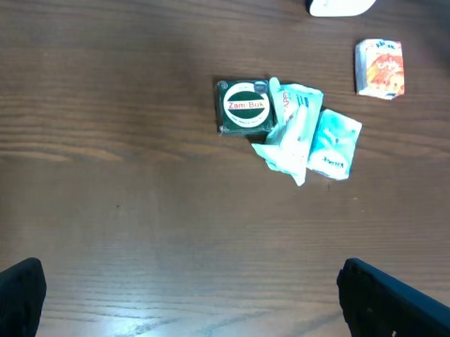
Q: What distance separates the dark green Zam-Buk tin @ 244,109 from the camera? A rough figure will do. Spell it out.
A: Thirty-six centimetres.
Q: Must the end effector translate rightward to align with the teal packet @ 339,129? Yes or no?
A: Yes.
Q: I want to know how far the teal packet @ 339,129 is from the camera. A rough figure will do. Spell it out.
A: Thirty-six centimetres.
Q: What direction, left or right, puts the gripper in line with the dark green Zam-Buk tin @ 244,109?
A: Right.
